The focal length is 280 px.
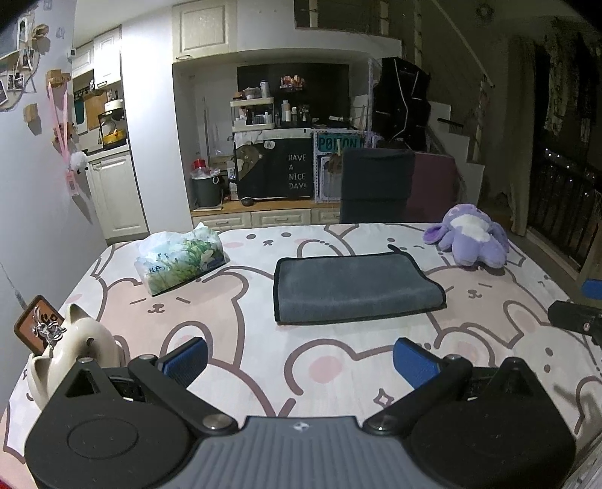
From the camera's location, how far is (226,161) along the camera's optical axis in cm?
230.9

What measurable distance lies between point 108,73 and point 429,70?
248.2cm

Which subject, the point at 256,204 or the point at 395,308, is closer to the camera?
the point at 395,308

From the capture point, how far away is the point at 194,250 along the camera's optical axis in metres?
0.518

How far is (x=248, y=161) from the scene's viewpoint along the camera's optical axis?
2034 millimetres

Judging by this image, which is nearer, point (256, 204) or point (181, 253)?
point (181, 253)

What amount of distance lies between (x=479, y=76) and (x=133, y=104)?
280.2cm

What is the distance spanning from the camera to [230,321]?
0.444m

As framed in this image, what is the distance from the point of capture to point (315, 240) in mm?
660

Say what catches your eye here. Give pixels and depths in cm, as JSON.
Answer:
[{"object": "tissue pack", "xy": [180, 259], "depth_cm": 50.1}, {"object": "purple plush toy", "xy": [470, 239], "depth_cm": 54.1}, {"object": "white cat figurine", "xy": [72, 350], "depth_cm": 26.1}, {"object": "dark grey towel", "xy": [358, 286], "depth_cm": 49.6}, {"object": "dark chair", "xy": [376, 184], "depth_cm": 127.1}, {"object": "bunny-print cloth", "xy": [301, 362], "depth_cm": 37.8}]

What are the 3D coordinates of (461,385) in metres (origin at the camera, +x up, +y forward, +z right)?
(-0.038, 0.079, 0.055)

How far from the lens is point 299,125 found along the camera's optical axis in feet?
6.262

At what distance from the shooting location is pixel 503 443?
0.041 meters

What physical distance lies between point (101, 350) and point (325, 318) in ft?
1.112

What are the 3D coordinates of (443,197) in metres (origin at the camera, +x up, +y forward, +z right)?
(0.600, 1.936, 1.122)

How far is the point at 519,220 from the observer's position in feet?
7.426

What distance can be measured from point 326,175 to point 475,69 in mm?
1683

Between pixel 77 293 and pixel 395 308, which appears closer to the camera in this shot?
pixel 395 308
